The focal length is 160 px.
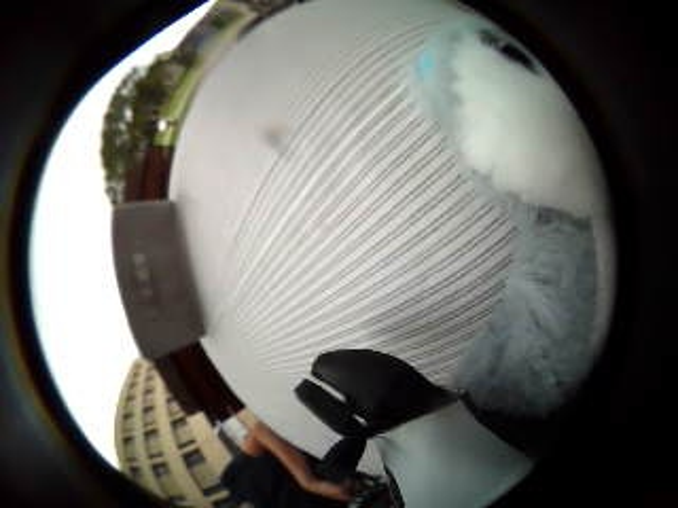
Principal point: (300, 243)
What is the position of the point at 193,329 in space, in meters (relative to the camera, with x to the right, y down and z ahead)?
(-0.238, 0.191, 0.295)

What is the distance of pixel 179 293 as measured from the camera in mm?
289

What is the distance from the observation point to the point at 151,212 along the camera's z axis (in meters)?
0.261

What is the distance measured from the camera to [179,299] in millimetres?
286

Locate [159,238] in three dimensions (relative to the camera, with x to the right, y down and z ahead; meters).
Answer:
(-0.291, -0.011, 0.271)

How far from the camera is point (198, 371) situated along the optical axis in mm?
869

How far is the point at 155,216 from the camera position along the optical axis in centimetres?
26.7

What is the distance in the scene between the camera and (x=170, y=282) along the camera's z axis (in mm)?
274

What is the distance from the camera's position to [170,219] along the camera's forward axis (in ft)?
0.949

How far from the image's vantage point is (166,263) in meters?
0.274

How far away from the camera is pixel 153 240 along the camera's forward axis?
26.1 centimetres
